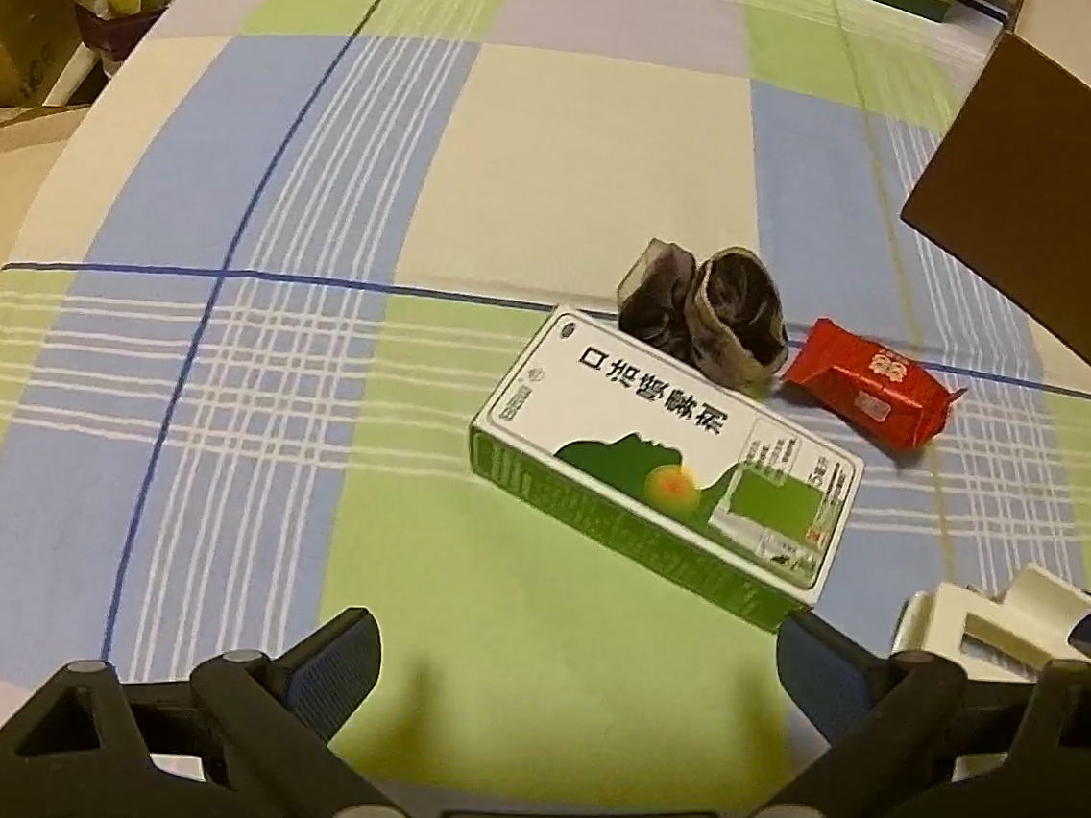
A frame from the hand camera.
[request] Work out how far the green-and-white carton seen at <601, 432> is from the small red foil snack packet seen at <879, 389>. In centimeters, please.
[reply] 10.5 cm
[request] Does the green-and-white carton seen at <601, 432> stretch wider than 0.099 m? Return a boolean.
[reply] False
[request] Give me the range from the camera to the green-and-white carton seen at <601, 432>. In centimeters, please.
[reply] 21.3 cm
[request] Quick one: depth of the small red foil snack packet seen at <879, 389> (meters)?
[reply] 0.241 m
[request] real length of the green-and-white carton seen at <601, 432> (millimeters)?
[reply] 113 mm
